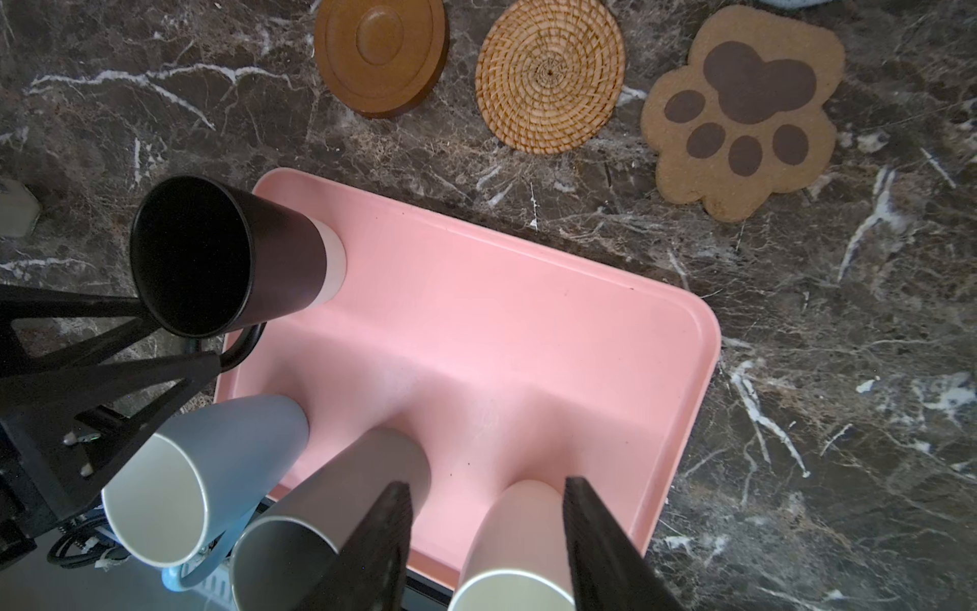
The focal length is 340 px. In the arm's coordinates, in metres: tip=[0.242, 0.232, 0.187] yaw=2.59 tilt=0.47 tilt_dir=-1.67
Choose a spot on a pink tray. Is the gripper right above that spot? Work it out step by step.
Pink tray: at (534, 359)
Where the gripper would land: (534, 361)
Offset right in the image ≈ 0.000 m
Offset up in the image ≈ 0.001 m
Image right, in the arm's axes = (cos(yaw), sin(yaw)) = (cos(2.59), sin(2.59)) = (-0.852, 0.524)
Image up, in the arm's axes = (-sin(yaw), cos(yaw)) = (-0.524, -0.852)
Move = offset right * image right + offset up * image up = 0.000 * (-0.852, 0.524) + 0.001 * (-0.524, -0.852) = (-0.001, -0.001) m
New position = tip + move = (0.242, 0.232) + (-0.001, -0.001) = (0.241, 0.231) m
Distance to move = sqrt((-0.001)^2 + (-0.001)^2) = 0.001 m
Lined up (within 0.02 m)? 0.001 < 0.02, so yes
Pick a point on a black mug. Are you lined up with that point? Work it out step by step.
Black mug: at (262, 261)
Where the gripper would land: (534, 361)
Offset right in the image ≈ -0.149 m
Offset up in the image ≈ 0.069 m
Image right, in the arm's axes = (cos(yaw), sin(yaw)) = (cos(2.59), sin(2.59)) = (-0.852, 0.524)
Image up, in the arm's axes = (-sin(yaw), cos(yaw)) = (-0.524, -0.852)
Move = offset right * image right + offset up * image up = -0.149 * (-0.852, 0.524) + 0.069 * (-0.524, -0.852) = (0.091, -0.137) m
New position = tip + move = (0.242, 0.232) + (0.091, -0.137) = (0.333, 0.095) m
Distance to move = sqrt(0.091^2 + (-0.137)^2) = 0.164 m
Lined up (within 0.02 m)? 0.164 >= 0.02, so no
